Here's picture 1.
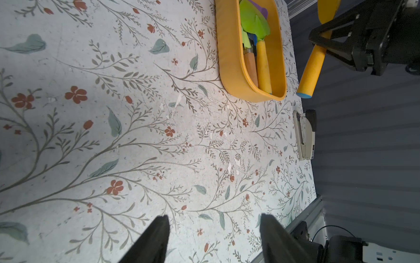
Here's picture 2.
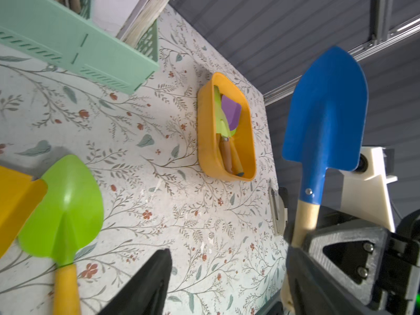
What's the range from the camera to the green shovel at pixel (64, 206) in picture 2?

22 cm

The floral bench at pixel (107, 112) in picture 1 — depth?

17 cm

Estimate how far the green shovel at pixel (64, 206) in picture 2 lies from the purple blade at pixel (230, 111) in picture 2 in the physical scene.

39 cm

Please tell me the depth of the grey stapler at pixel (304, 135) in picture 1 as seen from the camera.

50 cm

